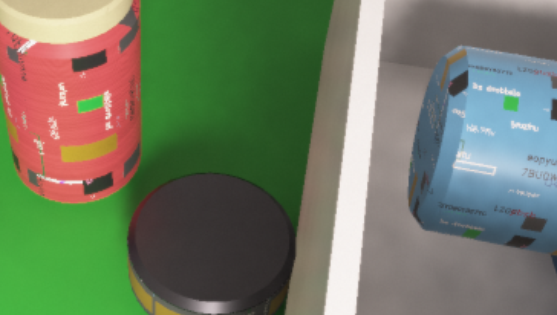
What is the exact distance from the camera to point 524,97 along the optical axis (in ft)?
1.315

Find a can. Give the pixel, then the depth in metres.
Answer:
[210,256], 0.450 metres

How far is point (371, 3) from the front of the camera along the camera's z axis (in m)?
0.298

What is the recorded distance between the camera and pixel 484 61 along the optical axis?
41.2cm

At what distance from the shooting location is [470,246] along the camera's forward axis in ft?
1.677

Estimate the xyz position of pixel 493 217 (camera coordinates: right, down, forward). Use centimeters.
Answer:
(9.0, 2.6, 40.8)

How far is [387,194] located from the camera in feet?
1.729

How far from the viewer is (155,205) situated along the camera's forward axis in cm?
46.5

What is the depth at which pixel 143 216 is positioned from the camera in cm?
46.0

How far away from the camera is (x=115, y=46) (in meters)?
0.420
